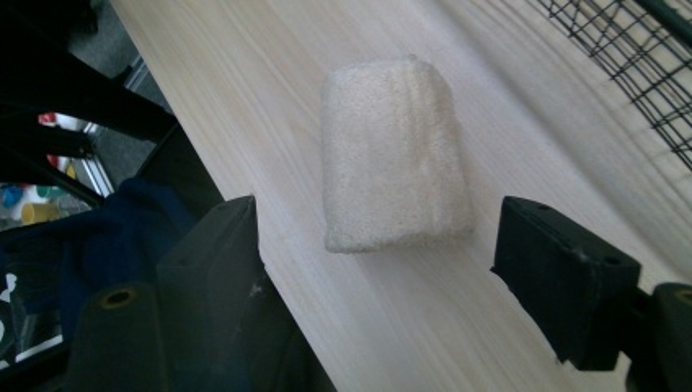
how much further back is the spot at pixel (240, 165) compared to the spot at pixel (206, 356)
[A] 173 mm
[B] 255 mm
A
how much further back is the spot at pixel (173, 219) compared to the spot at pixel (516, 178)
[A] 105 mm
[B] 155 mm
B
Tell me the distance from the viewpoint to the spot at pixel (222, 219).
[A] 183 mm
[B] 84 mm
B
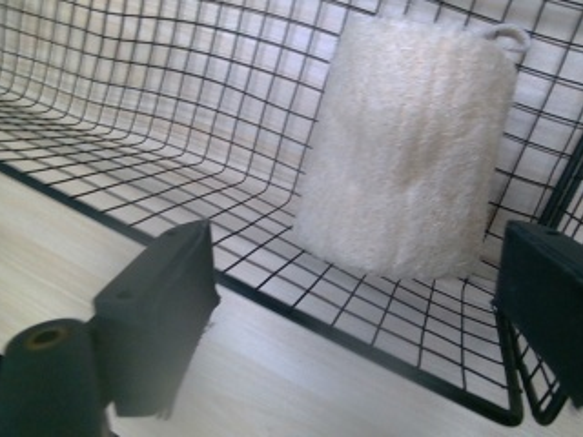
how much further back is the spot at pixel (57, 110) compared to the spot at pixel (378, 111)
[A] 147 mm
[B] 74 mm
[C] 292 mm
A
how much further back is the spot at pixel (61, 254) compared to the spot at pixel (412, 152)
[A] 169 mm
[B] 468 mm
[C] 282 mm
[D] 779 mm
A
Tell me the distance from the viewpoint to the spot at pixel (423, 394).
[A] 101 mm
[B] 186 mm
B
